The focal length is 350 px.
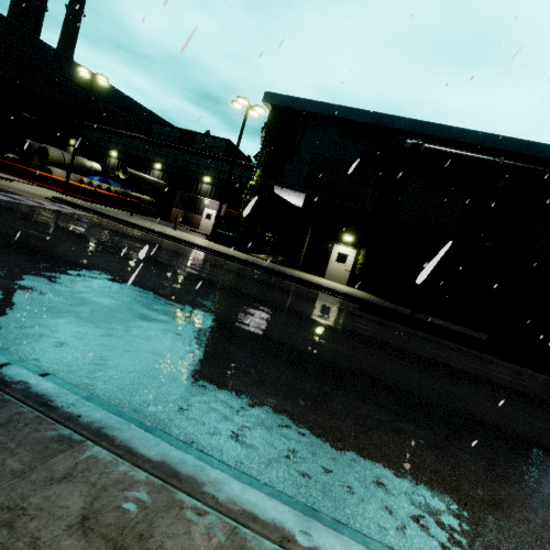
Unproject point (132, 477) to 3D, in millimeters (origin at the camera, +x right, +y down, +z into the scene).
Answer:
(-929, 1343, 2446)

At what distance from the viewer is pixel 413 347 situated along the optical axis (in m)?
10.6

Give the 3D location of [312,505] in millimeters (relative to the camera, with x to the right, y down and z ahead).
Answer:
(331, 1936, 2970)

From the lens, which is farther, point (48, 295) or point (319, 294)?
point (319, 294)

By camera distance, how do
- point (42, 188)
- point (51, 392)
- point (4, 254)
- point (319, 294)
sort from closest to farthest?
point (51, 392) → point (4, 254) → point (319, 294) → point (42, 188)

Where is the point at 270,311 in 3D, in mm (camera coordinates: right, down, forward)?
(-96, 1022, 9832)

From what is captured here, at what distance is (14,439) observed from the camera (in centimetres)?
254

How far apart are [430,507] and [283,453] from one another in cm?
151

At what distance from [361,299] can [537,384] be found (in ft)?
27.0

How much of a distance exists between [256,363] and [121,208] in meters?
30.5

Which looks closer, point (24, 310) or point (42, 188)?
point (24, 310)

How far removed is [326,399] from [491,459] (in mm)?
2375

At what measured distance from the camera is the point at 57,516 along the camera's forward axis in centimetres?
206

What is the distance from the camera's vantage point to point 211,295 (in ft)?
32.2

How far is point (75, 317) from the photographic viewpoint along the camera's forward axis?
5.66 meters

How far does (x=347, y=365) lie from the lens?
274 inches

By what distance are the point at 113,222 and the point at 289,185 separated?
11.1m

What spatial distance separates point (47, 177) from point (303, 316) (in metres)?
30.4

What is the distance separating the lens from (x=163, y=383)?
436 centimetres

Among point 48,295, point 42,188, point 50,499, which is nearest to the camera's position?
point 50,499

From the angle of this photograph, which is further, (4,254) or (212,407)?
(4,254)

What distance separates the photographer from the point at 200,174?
36.5m

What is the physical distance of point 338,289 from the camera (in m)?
18.5
